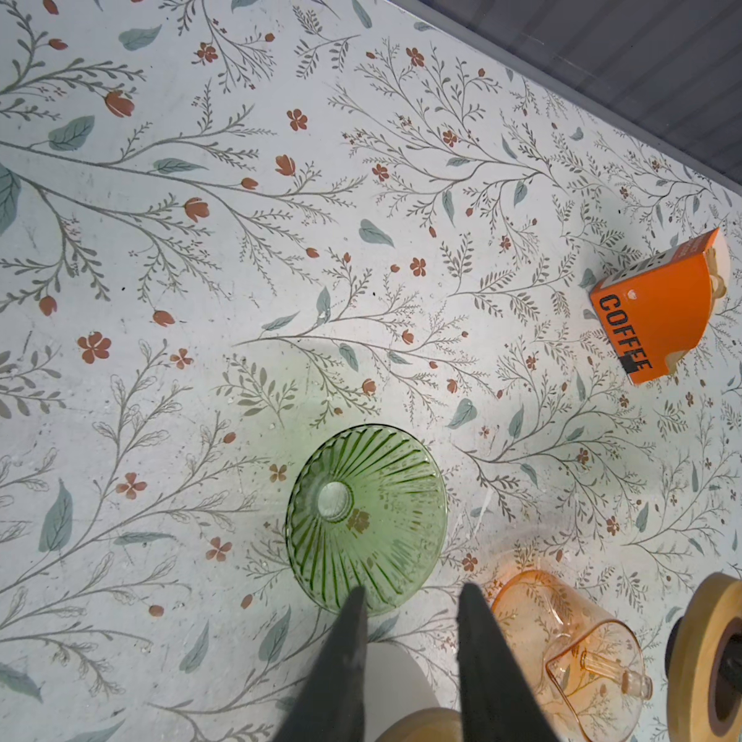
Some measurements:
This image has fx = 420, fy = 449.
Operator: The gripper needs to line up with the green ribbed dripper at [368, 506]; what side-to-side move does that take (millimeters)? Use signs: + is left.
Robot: 27
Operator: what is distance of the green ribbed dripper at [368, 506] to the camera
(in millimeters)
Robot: 289
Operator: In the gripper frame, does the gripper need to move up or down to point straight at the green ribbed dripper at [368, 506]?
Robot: down
